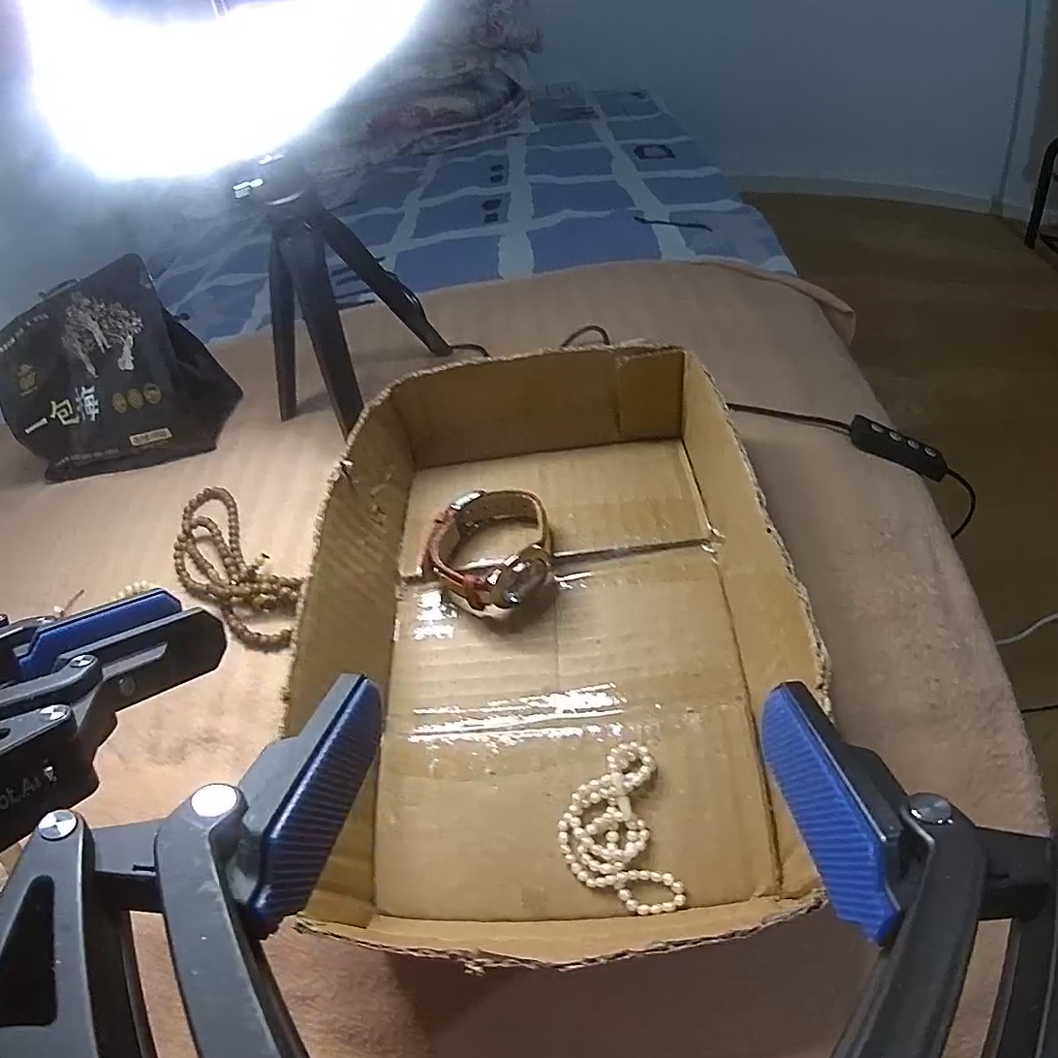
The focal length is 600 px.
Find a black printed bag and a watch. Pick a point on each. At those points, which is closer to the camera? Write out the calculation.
Black printed bag: at (105, 383), depth ≈ 35.5 cm
Watch: at (513, 580), depth ≈ 26.1 cm
Compare the depths: 26.1 < 35.5
Closer: watch
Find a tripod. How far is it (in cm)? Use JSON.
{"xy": [304, 226], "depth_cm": 28.0}
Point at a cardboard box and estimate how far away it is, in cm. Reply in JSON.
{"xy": [669, 628], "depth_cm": 25.7}
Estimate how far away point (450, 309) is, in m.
0.466
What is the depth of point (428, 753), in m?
0.230
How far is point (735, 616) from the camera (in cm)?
25.1
